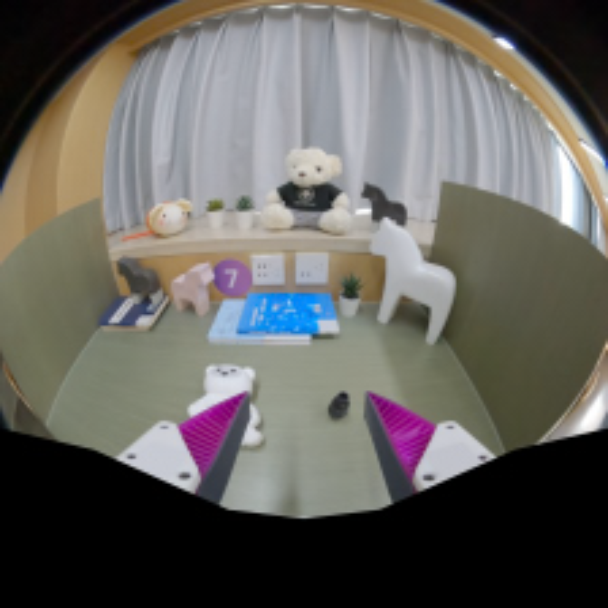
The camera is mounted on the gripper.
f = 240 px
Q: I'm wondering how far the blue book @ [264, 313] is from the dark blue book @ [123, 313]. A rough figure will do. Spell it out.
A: Forty-six centimetres.
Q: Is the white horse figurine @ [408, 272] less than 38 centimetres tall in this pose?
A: Yes.
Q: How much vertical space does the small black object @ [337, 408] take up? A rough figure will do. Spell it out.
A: Six centimetres.
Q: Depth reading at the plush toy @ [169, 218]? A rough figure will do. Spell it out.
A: Sixty centimetres.
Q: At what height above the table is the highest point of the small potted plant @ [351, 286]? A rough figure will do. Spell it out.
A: Ten centimetres.
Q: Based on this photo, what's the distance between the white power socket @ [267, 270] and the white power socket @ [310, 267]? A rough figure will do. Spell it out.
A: Twelve centimetres.
